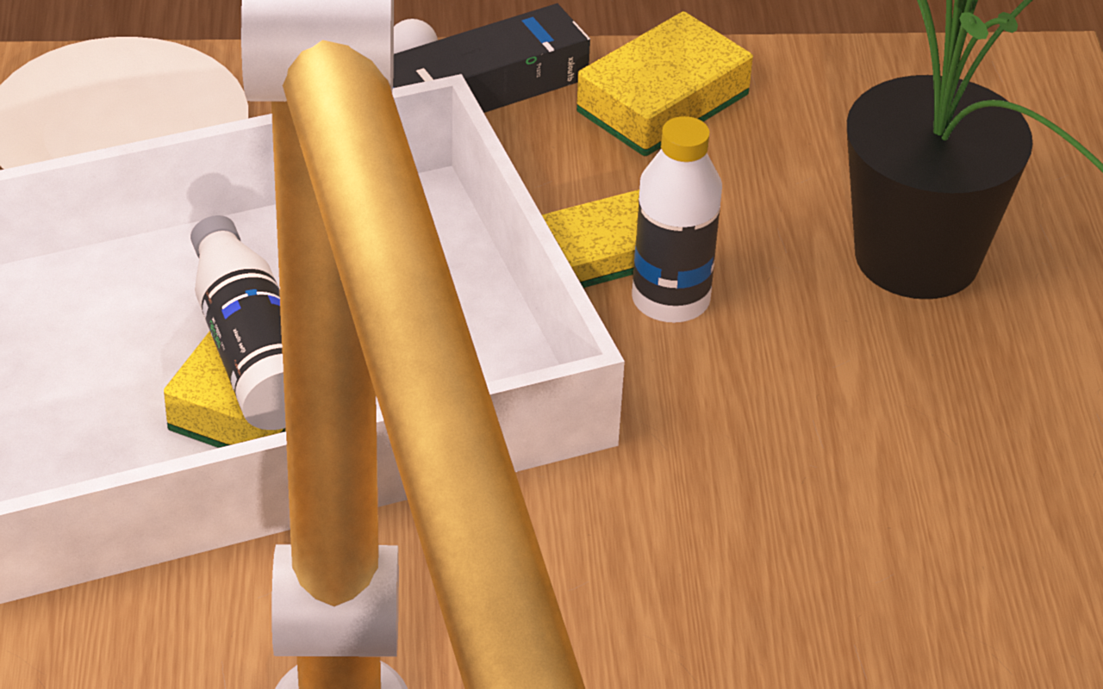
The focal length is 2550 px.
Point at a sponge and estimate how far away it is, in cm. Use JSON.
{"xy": [663, 81], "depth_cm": 182.6}
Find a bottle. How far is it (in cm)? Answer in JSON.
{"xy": [677, 225], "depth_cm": 164.1}
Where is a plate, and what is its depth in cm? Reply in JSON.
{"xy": [111, 97], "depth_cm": 184.5}
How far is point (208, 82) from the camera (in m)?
1.847
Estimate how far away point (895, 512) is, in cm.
158.4
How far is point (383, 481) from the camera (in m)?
1.558
